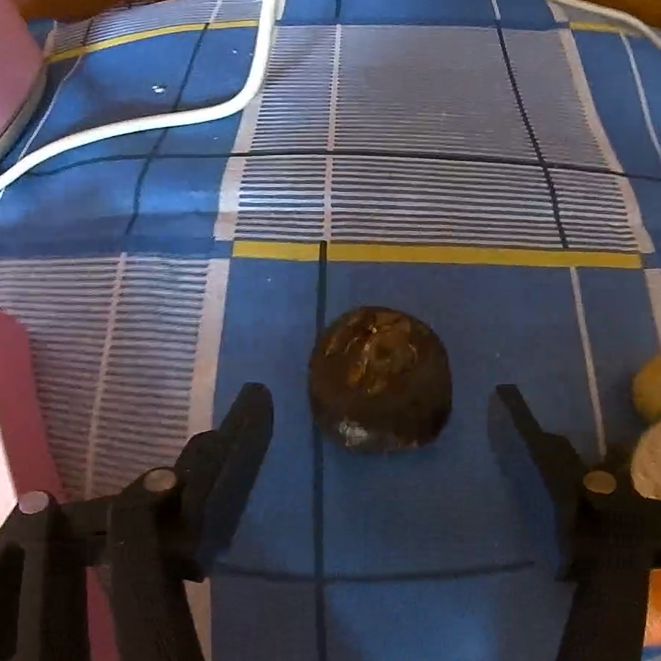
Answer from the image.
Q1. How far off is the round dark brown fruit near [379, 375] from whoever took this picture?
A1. 123mm

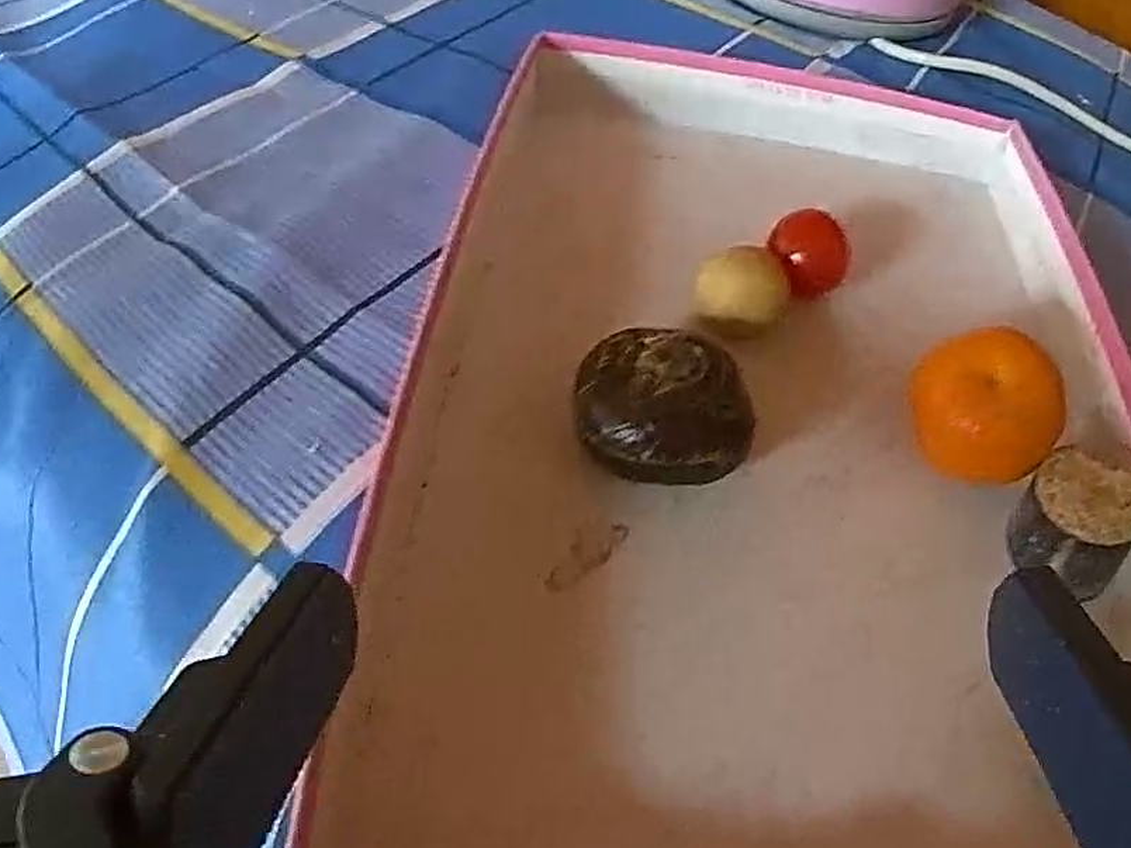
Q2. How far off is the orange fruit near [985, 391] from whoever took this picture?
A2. 204mm

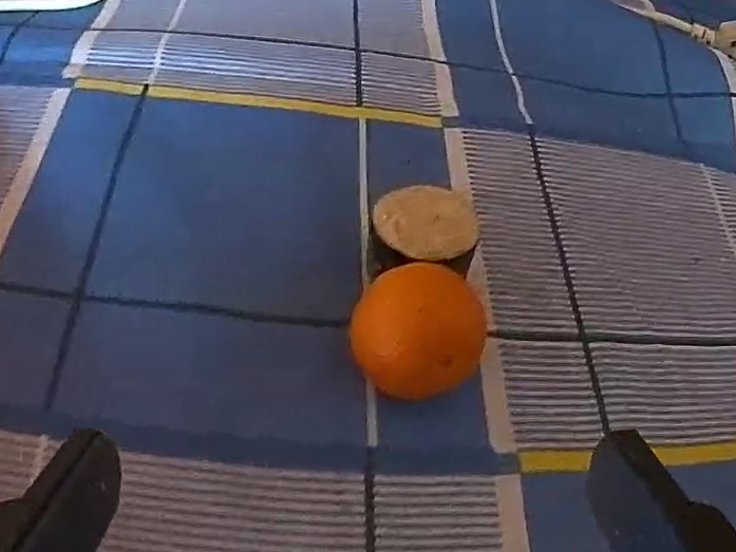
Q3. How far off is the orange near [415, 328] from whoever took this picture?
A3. 175mm

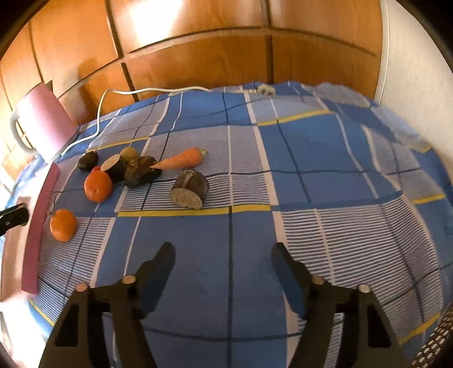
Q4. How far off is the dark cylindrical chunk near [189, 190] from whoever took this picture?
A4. 147mm

